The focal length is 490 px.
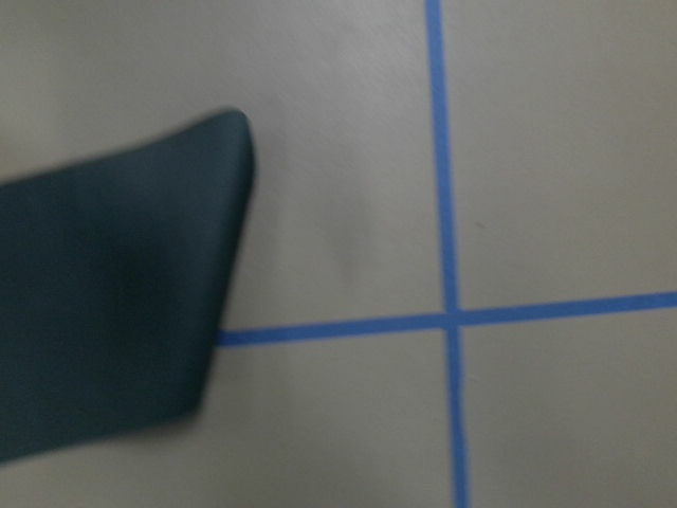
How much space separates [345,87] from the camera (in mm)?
298

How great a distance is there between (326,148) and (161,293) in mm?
130

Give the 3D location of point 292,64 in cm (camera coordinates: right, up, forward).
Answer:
(-2.8, 11.5, 29.7)

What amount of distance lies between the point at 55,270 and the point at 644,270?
0.357 meters

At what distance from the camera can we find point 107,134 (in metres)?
0.291

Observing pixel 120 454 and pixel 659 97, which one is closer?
pixel 120 454

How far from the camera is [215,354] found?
0.288 m

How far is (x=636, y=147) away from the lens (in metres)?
0.306

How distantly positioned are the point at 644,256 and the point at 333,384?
0.209 meters

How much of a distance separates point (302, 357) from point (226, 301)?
56 mm

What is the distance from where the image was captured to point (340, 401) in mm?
294

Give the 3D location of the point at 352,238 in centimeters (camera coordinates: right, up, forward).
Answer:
(0.9, 0.8, 29.6)

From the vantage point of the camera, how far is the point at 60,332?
284mm

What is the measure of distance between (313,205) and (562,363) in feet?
0.595

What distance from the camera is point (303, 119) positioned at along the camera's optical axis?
11.68 inches

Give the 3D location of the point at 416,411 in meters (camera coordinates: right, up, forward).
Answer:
(0.047, -0.096, 0.296)

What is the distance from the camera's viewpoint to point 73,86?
29.0 cm

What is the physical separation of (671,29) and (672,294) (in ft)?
0.555

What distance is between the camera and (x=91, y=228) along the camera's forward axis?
28.5cm
